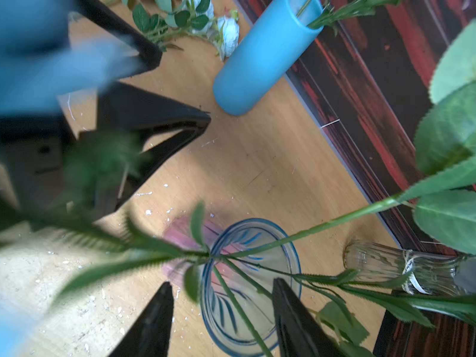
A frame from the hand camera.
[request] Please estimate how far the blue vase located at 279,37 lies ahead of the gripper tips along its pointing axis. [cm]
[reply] Around 28.0 centimeters to go.
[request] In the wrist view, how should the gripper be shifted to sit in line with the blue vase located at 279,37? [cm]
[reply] 8.5 centimeters to the right and 12.7 centimeters up in the gripper's frame.
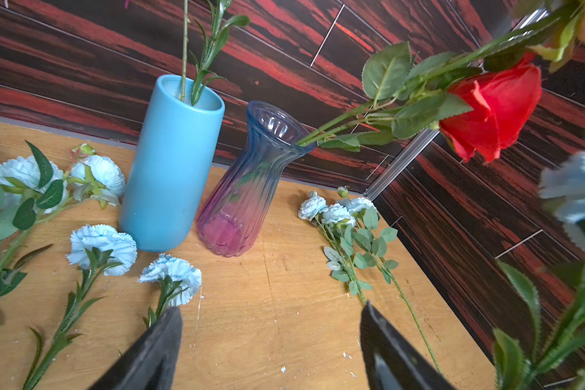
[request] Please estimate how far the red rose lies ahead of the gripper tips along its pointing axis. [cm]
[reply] Around 10.5 centimeters to go.
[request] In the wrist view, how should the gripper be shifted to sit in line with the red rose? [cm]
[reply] 16.0 centimeters to the right and 6.7 centimeters up in the gripper's frame.
